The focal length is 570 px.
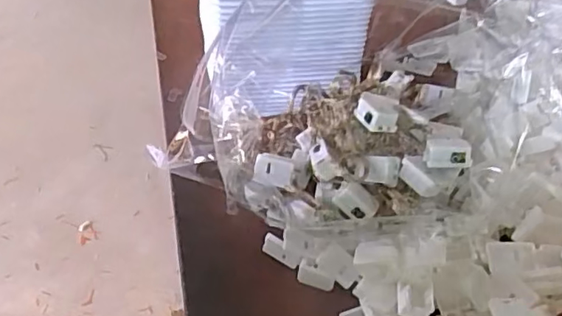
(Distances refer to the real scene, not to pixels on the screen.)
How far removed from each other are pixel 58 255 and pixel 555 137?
1.111 metres

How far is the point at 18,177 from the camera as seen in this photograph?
1.421m

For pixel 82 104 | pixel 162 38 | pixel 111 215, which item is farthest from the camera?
pixel 82 104

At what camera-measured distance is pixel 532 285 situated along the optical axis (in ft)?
1.093

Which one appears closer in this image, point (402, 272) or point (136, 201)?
point (402, 272)

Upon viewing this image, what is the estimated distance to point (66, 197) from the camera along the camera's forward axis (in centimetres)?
139.3

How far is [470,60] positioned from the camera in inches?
22.63

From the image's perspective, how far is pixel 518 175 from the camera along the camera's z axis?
38.1 centimetres

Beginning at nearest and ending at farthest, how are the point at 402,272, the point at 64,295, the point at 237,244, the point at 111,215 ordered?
1. the point at 402,272
2. the point at 237,244
3. the point at 64,295
4. the point at 111,215

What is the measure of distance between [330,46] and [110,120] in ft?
4.180

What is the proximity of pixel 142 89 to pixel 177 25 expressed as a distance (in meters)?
1.125

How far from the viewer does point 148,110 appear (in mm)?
1702

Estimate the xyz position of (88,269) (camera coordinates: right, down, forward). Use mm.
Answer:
(-429, 248, 1232)

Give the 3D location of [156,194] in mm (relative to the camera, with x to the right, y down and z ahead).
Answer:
(-316, 91, 1420)

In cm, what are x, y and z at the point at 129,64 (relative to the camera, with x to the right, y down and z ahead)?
(-49.7, -30.6, 183.5)

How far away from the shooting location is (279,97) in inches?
19.16

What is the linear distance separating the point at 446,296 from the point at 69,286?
1020 mm

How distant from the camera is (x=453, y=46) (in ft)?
1.995

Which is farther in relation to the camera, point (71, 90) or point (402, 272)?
point (71, 90)

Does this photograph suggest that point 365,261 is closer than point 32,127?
Yes

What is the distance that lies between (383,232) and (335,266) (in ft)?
0.132

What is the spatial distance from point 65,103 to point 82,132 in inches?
8.13

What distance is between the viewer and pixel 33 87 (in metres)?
1.743
